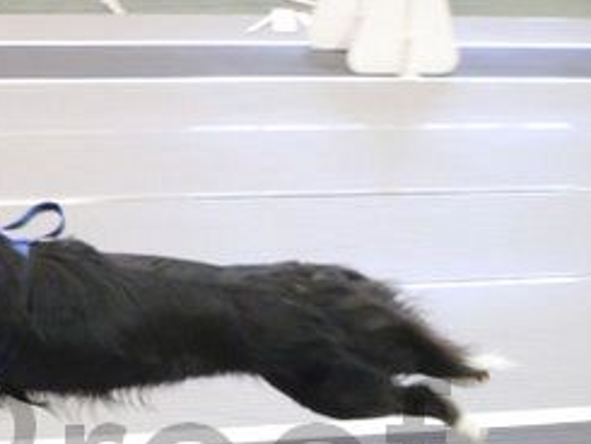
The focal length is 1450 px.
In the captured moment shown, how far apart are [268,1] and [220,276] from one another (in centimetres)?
838

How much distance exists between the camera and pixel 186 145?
6693 millimetres

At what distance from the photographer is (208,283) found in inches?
117

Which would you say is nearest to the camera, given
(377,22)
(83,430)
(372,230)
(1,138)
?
(83,430)

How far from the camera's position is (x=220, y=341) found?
293 centimetres

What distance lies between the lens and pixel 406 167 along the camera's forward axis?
21.5ft

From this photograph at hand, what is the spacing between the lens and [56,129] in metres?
6.83

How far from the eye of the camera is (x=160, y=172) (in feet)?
20.3

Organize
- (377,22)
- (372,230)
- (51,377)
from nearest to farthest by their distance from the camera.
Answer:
(51,377)
(372,230)
(377,22)

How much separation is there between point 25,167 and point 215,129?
119 centimetres

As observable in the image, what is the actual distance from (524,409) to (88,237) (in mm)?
1902

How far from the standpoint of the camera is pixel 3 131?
6.74 metres

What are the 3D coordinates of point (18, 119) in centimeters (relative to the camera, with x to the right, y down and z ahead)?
(-134, -50, 698)

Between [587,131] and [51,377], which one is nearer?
[51,377]

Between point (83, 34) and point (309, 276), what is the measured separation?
6.54m

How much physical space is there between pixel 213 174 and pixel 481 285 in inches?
62.3

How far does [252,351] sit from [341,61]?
20.0ft

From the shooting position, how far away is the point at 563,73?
894cm

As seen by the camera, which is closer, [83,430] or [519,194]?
[83,430]

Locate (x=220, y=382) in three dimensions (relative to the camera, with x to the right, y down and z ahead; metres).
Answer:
(-0.21, 0.46, 4.15)

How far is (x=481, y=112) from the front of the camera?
7.77 metres

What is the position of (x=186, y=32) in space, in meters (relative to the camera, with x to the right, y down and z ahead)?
(-0.72, -1.25, 9.63)

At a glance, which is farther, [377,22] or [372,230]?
[377,22]
